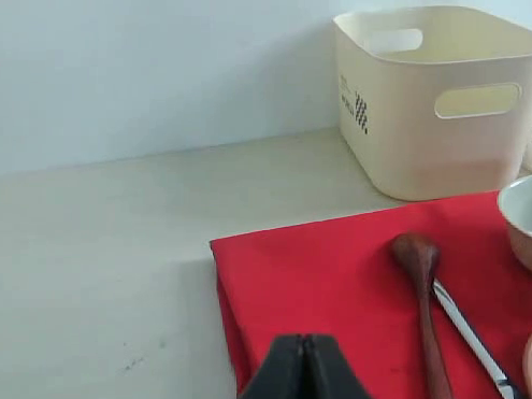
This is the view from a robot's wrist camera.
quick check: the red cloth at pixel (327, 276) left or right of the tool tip Right.
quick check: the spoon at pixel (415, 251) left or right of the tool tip Right.
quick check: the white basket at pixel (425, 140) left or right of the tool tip Right.
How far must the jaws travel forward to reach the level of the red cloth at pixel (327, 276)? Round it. 28 centimetres.
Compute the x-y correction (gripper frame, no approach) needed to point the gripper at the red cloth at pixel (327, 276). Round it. Right by 2 centimetres, down by 11 centimetres.
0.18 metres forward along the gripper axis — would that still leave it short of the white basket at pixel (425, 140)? Yes.
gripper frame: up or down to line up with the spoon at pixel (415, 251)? Down.
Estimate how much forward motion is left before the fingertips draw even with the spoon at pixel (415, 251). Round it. 29 centimetres.
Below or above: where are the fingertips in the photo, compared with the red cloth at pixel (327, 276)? Below.
